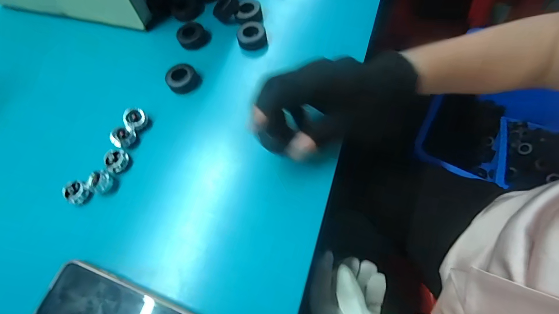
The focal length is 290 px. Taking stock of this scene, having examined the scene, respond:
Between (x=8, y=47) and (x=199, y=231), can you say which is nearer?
(x=199, y=231)

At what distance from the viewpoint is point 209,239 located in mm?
281

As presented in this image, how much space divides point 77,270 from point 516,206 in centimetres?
49.9

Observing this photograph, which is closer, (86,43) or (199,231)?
(199,231)

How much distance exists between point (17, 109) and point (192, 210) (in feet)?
1.099

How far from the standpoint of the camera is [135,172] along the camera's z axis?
322 millimetres

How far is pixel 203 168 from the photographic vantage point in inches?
12.21

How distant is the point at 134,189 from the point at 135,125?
0.253 ft

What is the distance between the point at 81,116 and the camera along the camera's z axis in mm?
436

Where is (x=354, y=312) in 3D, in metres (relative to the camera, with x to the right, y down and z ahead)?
(0.069, 0.144, 0.266)

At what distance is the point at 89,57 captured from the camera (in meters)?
0.429

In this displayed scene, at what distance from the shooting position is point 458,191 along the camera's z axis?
0.534 m

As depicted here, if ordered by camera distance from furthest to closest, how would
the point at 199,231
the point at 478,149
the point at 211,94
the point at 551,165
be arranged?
the point at 478,149 → the point at 551,165 → the point at 211,94 → the point at 199,231

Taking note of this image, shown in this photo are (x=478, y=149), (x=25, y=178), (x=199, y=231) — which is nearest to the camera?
(x=199, y=231)

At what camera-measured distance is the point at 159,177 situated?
31.5 cm

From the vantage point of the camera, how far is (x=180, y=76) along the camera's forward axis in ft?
1.176

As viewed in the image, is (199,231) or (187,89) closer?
(199,231)

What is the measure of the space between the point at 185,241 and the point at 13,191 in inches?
11.42

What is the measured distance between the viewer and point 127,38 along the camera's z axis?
0.425 meters

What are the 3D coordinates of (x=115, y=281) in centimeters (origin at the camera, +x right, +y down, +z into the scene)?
(-15.0, 11.4, 26.3)

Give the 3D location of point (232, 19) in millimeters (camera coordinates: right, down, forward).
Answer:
(-65, -192, 401)

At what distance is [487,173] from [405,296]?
2.232ft

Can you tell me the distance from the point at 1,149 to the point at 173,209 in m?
0.304
